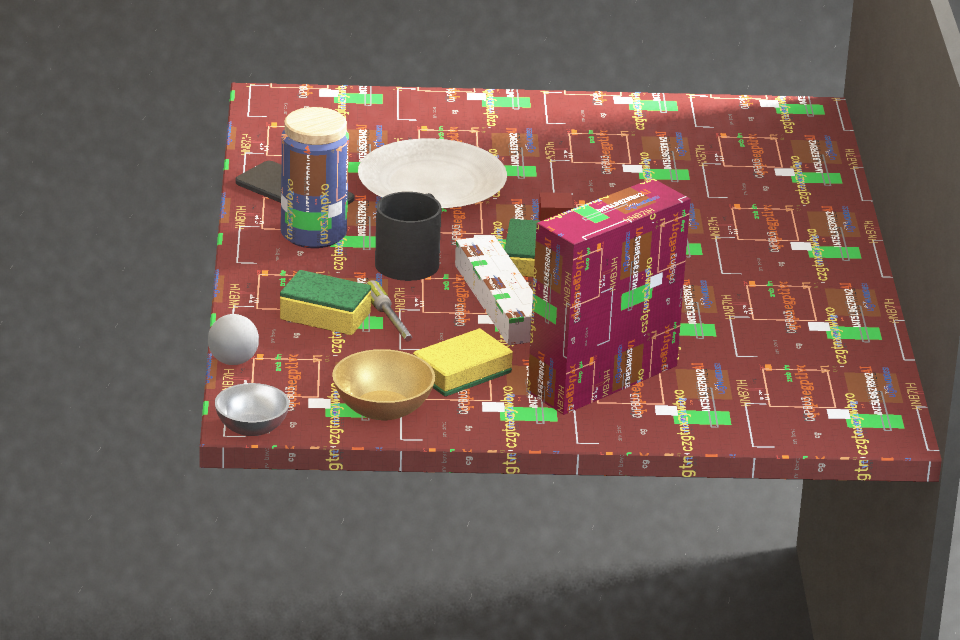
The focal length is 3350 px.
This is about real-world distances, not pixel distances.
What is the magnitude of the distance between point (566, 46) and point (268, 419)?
2.654m

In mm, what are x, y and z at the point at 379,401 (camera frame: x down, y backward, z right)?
(88, -3600, -108)

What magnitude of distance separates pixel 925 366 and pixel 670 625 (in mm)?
942

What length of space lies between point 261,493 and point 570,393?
1.233 meters

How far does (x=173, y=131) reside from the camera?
5779mm

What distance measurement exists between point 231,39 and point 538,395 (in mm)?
2536

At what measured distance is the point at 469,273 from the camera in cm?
389.7

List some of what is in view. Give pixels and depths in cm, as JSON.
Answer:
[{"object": "ball", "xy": [233, 339], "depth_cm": 369.8}, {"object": "screwdriver", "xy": [385, 307], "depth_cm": 383.0}]

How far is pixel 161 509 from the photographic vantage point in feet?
15.634

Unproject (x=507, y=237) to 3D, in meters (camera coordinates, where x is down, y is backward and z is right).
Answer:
(-0.097, -3.948, 0.032)

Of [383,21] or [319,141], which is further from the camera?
[383,21]

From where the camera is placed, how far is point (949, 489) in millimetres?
3629

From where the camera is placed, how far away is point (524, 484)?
4.859 metres

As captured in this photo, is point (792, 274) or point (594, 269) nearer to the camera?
point (594, 269)

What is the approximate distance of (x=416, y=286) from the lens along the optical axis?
3.903 metres

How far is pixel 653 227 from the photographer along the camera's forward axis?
3639 mm

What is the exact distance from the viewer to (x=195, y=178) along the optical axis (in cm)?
563.3

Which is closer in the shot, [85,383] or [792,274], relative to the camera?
[792,274]
